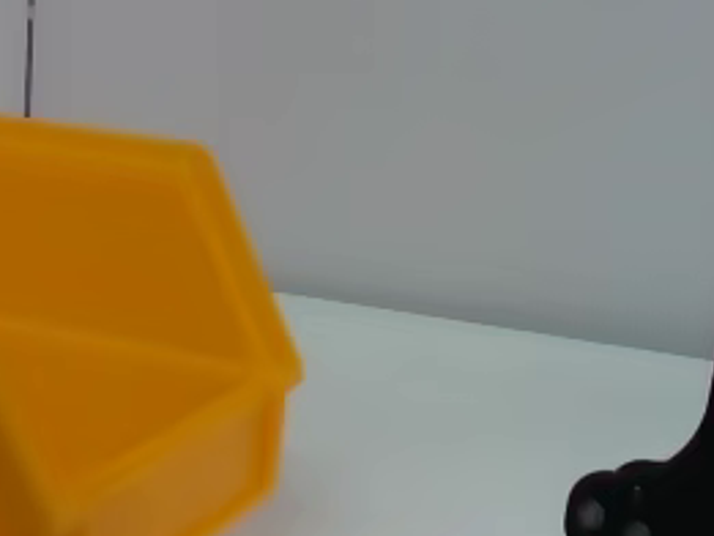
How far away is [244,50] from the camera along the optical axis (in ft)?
2.663

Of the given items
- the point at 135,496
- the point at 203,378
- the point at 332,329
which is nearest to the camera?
the point at 135,496

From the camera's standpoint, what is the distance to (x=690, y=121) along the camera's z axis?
767 millimetres

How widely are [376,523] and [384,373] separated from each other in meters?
0.167

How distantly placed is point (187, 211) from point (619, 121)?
1.168ft

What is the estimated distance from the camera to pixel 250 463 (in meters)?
0.451

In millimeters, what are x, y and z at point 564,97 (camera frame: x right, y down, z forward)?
(97, -80, 777)

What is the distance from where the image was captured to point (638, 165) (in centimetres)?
77.5

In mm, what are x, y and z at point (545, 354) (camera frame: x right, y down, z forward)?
(84, 38, 738)

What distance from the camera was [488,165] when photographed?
2.597 ft

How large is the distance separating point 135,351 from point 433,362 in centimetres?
25.3

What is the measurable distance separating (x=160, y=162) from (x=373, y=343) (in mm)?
279

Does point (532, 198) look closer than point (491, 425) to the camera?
No

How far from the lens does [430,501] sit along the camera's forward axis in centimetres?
54.9

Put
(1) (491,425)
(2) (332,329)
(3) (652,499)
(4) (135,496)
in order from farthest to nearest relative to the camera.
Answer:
1. (2) (332,329)
2. (1) (491,425)
3. (4) (135,496)
4. (3) (652,499)

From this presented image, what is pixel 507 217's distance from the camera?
2.604 feet

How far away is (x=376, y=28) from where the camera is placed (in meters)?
0.793

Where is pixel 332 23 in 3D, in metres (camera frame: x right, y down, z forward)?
(-0.012, -0.117, 0.798)

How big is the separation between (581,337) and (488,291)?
50 mm

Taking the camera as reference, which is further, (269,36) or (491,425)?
(269,36)

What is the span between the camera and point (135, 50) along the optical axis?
0.827 metres

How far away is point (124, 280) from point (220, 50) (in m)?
0.358

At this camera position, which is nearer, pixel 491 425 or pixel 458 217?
pixel 491 425
